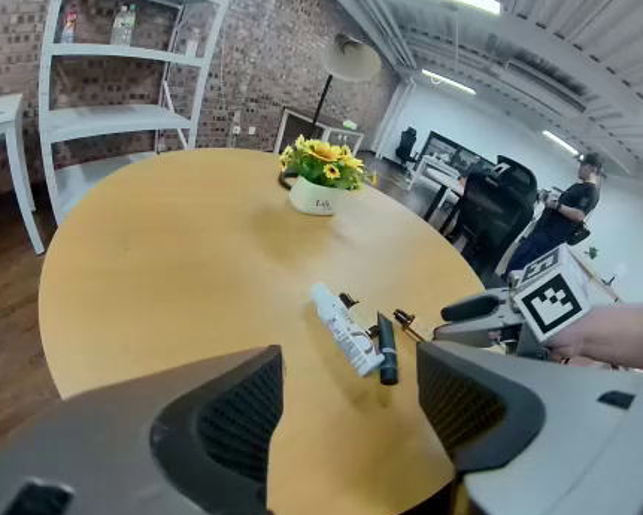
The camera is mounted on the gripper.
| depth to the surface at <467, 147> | 4.11 m |
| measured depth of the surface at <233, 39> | 1.52 m |
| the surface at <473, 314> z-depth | 0.31 m |
